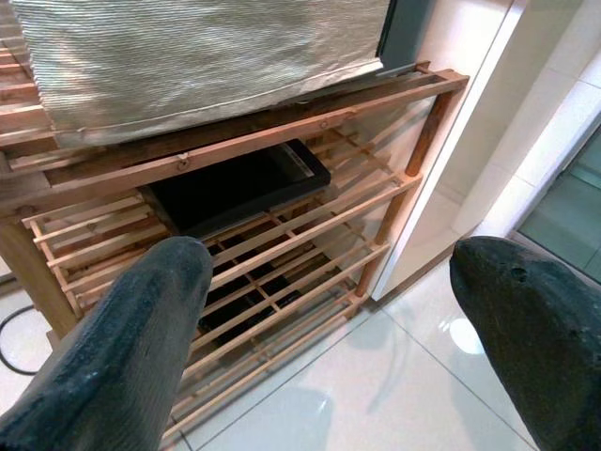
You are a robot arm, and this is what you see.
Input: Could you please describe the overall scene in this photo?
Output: A wooden slatted rack stands on a glossy, pale tiled floor beside a white panel. A shiny, ribbed cloth hangs over its top, and a flat black object rests on a shelf below. Two dark gripper fingers reach in from the lower left and right.
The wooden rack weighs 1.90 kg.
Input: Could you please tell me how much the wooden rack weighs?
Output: The wooden rack weighs 1.90 kg.
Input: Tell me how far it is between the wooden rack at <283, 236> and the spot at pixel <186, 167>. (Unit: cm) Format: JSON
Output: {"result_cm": 26.9}
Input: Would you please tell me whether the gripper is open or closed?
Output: The gripper is open.
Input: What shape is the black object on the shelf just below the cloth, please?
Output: Flat and rectangular, with rounded corners
